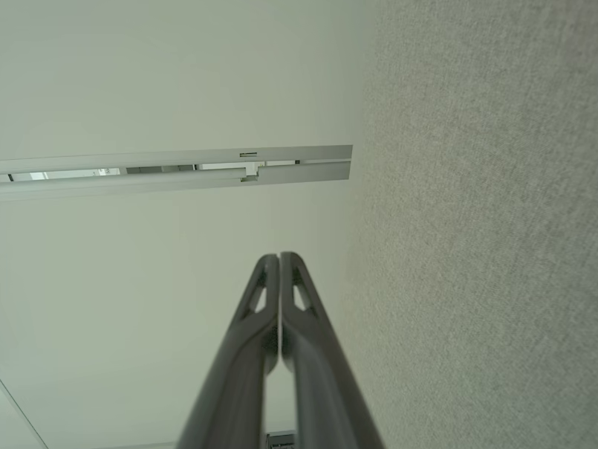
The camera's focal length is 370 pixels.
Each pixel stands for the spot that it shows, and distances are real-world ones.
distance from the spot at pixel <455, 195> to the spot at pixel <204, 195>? Roughly 63.4 cm
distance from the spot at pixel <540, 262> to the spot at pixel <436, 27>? Roughly 15.7 cm
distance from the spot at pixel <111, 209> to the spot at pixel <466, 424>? Roughly 75.9 cm
